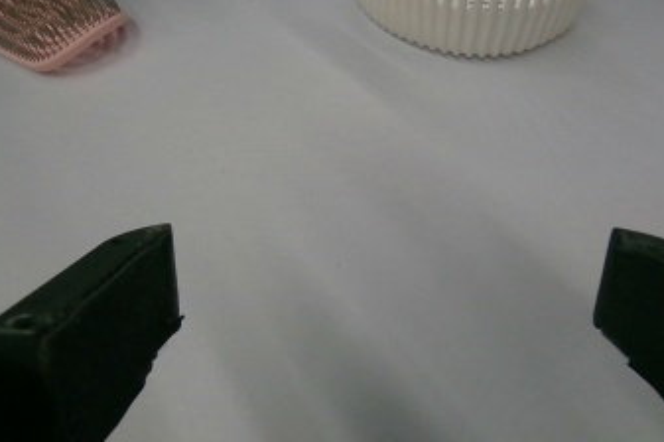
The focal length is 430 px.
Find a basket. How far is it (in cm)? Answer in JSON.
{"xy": [465, 12], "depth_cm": 22.2}
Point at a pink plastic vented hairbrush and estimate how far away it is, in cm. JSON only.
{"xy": [40, 12], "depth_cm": 29.2}
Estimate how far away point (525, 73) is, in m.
0.23
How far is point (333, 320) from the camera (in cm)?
16.3
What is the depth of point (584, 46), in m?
0.24
